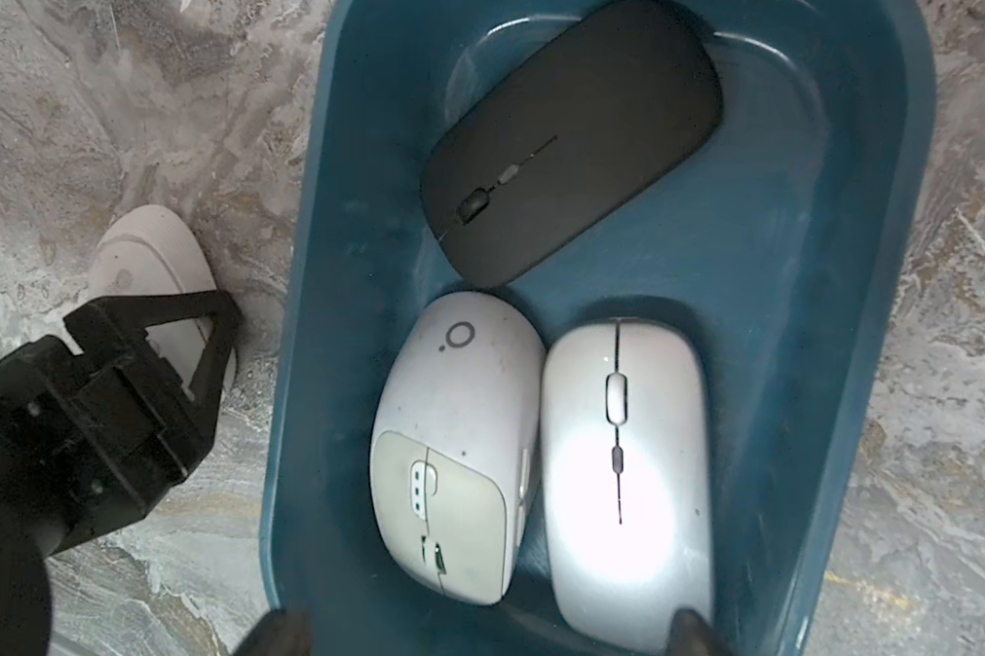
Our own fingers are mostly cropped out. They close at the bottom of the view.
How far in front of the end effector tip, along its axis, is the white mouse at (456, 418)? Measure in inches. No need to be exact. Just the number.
5
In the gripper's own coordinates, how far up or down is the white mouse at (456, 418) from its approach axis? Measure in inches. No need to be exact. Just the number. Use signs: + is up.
-2
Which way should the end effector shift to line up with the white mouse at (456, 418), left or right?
left
